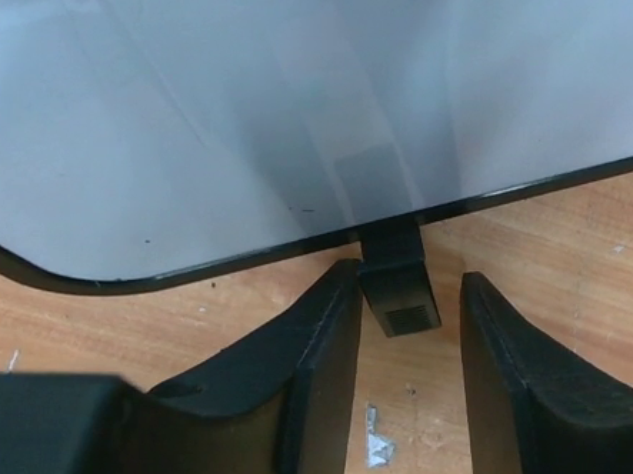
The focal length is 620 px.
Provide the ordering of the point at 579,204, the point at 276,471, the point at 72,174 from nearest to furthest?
the point at 276,471, the point at 72,174, the point at 579,204

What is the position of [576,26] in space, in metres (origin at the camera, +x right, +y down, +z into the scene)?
(0.036, -0.030, 0.081)

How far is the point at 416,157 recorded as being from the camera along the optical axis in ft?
0.35

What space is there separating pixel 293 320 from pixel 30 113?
0.05m

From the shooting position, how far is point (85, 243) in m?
0.12

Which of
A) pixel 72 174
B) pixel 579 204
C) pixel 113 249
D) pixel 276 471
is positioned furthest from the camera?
pixel 579 204

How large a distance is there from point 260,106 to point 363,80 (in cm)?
1.5

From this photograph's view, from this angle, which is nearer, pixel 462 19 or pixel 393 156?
pixel 462 19

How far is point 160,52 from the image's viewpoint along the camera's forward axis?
0.251 feet

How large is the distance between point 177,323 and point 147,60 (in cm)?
9.3

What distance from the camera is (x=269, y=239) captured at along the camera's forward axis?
125 millimetres

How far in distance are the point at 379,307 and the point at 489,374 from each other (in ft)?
0.15

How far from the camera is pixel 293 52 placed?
79 millimetres

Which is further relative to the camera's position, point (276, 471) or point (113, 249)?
point (113, 249)

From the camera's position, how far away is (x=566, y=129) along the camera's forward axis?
0.10 meters

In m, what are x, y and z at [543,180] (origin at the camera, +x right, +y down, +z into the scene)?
(0.046, -0.011, 0.120)

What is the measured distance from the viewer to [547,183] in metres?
0.12

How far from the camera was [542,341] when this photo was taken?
3.72 inches

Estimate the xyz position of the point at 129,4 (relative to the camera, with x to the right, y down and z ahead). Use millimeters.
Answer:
(-20, -25, 70)

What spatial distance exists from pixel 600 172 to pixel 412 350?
0.214 feet

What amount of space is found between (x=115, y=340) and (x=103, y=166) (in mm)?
77

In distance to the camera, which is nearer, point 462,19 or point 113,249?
point 462,19

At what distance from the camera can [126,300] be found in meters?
0.16
